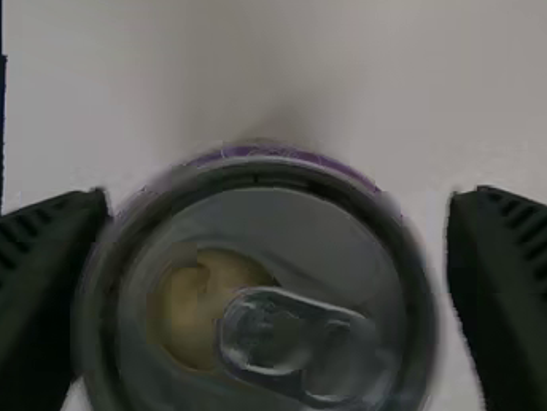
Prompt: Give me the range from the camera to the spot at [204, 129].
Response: around 242 mm

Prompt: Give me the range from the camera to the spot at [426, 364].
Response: around 99 mm

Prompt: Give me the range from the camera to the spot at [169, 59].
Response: around 239 mm

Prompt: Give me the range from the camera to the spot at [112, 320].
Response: around 99 mm

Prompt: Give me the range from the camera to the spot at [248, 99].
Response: around 241 mm

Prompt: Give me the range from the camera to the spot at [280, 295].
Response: around 96 mm

